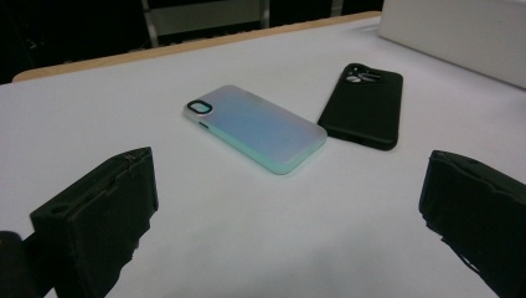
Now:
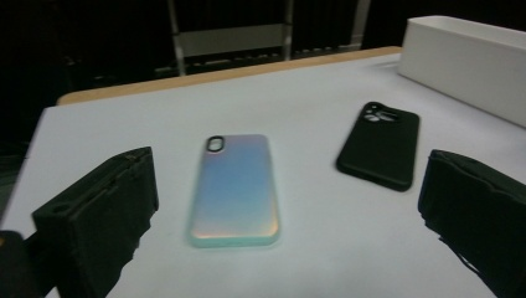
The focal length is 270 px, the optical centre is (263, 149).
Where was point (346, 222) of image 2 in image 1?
[330, 184]
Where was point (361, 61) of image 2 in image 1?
[341, 25]
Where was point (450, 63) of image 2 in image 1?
[432, 20]
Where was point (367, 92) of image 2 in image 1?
[348, 55]
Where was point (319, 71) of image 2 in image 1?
[297, 36]
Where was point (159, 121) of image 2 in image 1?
[126, 93]
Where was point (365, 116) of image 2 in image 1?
[347, 77]
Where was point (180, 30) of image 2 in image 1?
[151, 6]
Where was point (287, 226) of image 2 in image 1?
[267, 192]
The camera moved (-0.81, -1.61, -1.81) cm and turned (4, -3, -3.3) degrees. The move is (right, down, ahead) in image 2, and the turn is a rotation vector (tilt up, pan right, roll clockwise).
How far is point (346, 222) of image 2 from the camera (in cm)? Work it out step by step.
Same point in image 1: (330, 184)
Lens distortion: small
With the camera's turn undone = (330, 184) rotated by (-4, 3, 3.3) degrees = (343, 208)
Disparity in y = 208 − 222 = -14 px
Pixels from centre = 208 − 149 = 59 px
Depth = (focal length × move down − pixels from centre × move ahead) ÷ disparity = (270 × (-1.61) − 59 × (-1.81)) ÷ (-14) = (-434.7 − (-106.79)) ÷ (-14) = -327.91 ÷ (-14) = 23.4 cm
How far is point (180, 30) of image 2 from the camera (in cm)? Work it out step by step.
Same point in image 1: (151, 6)
Lens distortion: small
With the camera's turn undone = (151, 6) rotated by (-4, 3, 3.3) degrees = (178, 26)
Disparity in y = 26 − 30 = -4 px, too small to triangulate
Depth by eye ≈ 163.0 cm
